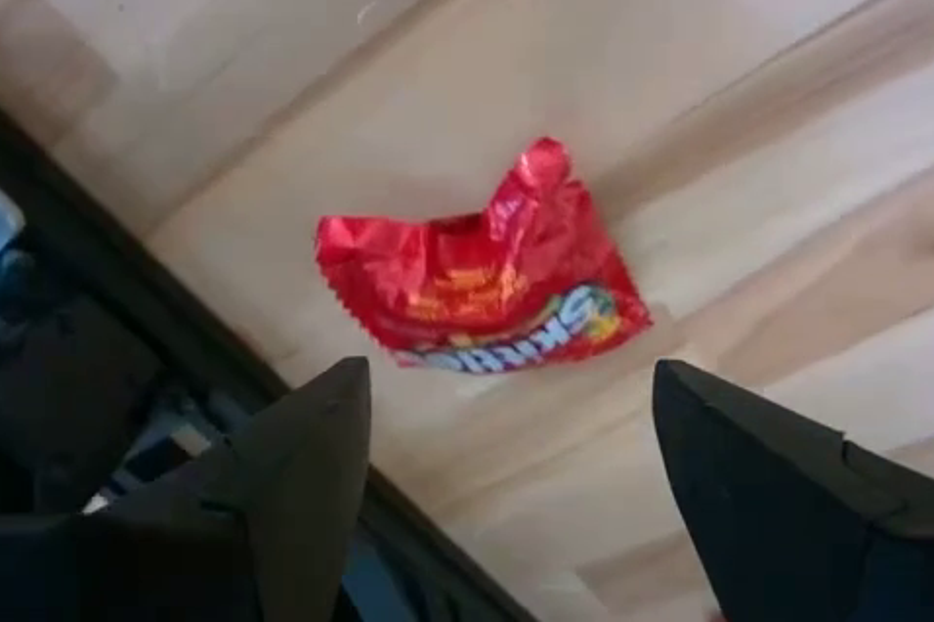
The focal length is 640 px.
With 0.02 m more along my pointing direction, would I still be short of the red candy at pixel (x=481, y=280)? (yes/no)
Yes
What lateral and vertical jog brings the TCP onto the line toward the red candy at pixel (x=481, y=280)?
0.004 m left / 0.002 m up
